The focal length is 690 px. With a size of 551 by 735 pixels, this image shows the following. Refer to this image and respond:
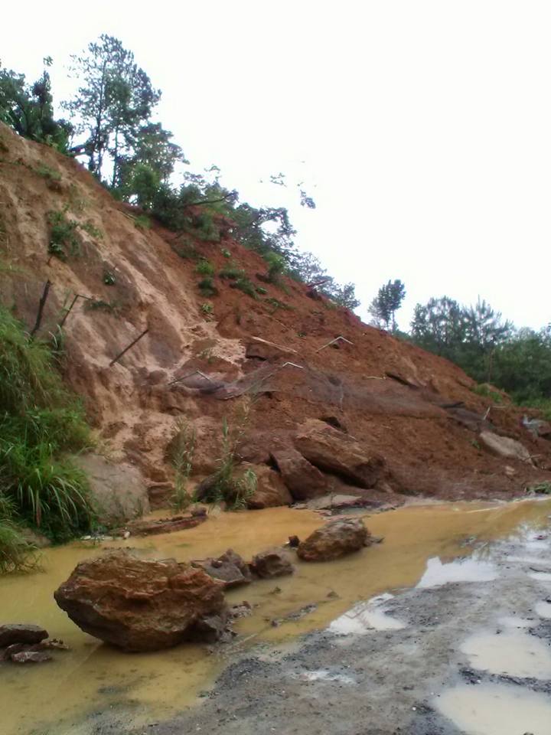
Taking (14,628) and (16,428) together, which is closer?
(14,628)

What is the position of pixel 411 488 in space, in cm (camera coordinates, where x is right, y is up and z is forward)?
(213, -190, 1080)

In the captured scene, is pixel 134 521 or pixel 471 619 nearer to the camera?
pixel 471 619

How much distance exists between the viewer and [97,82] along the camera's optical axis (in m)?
19.5

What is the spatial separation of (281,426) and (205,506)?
2893 millimetres

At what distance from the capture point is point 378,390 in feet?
46.0

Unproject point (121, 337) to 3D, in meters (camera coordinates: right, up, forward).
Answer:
(-2.62, 0.51, 11.72)

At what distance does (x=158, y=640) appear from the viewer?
3.91m

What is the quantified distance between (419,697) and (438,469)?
940cm

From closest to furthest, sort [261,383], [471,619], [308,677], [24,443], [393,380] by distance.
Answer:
[308,677], [471,619], [24,443], [261,383], [393,380]

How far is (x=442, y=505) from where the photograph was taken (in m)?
9.66

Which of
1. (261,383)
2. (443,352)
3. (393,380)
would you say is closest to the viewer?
(261,383)

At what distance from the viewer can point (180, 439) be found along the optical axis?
9883 millimetres

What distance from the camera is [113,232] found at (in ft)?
46.9

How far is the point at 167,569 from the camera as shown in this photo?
416 cm

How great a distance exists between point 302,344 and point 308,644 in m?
10.9

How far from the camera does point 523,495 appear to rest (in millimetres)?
10594

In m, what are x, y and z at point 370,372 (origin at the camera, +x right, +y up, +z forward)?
(2.05, -0.11, 14.80)

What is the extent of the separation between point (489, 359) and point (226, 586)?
19412 mm

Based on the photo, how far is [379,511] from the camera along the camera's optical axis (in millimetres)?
9180

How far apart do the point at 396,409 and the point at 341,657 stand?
10281mm

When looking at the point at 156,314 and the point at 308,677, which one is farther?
the point at 156,314

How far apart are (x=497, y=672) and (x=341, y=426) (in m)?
8.98
